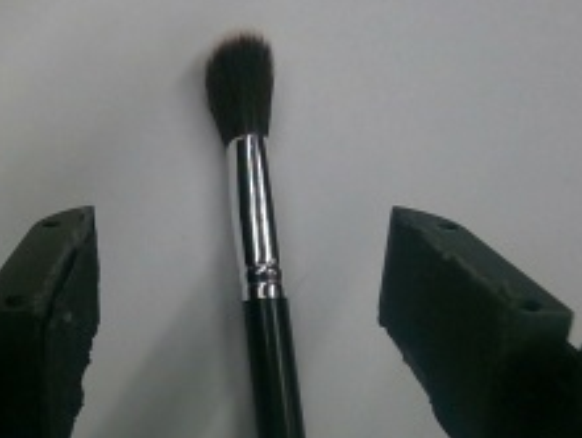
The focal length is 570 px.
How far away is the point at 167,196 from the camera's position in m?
0.165

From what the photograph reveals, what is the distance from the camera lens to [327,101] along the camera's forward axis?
184 millimetres

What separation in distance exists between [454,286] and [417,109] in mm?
113

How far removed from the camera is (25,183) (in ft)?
0.516

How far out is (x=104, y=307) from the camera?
0.496 ft

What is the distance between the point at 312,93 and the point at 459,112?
47 millimetres

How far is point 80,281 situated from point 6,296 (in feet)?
0.057

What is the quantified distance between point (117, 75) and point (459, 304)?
5.17 inches

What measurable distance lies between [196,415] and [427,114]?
11.5cm

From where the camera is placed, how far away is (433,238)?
0.093 m

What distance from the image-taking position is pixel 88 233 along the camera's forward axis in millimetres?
91

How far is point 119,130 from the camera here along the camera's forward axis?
168 mm

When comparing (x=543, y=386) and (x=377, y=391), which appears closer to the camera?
(x=543, y=386)

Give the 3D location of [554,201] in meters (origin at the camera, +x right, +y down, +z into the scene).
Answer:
(0.078, -0.005, 0.188)

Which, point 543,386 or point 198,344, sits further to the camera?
point 198,344

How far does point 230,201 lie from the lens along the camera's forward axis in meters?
0.166

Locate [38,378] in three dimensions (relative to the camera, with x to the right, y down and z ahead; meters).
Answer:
(-0.031, 0.019, 0.065)

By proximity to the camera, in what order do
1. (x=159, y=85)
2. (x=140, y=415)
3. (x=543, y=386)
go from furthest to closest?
(x=159, y=85) → (x=140, y=415) → (x=543, y=386)

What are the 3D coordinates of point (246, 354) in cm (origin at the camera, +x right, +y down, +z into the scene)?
(-1.3, 3.7, 15.5)

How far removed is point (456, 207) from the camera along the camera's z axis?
181 millimetres

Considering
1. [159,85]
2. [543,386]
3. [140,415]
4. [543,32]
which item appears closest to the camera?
[543,386]

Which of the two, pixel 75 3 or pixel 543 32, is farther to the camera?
pixel 543 32

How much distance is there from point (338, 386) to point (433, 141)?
0.266 feet
